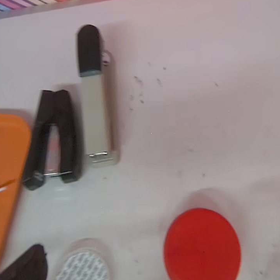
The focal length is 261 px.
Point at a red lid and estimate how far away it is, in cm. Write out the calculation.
Pixel: (201, 253)
Edges: (163, 255), (241, 255)
Size in pixels = 241 − 163 = 78 px
True size ≈ 6.6 cm
Distance = focal length × true size ÷ size in pixels = 261 × 6.6 ÷ 78 = 22.1 cm
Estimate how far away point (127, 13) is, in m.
0.401
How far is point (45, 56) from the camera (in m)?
0.367
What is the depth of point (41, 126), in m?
0.284
